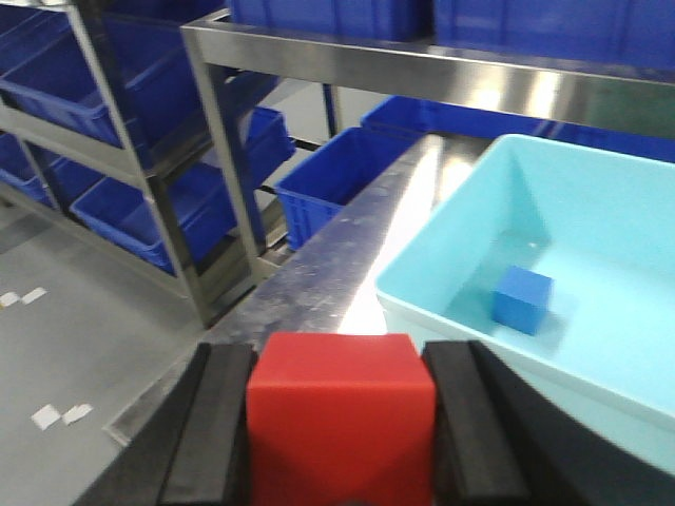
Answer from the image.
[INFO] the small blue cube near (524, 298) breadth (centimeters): 4
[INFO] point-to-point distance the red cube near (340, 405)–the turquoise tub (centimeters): 39
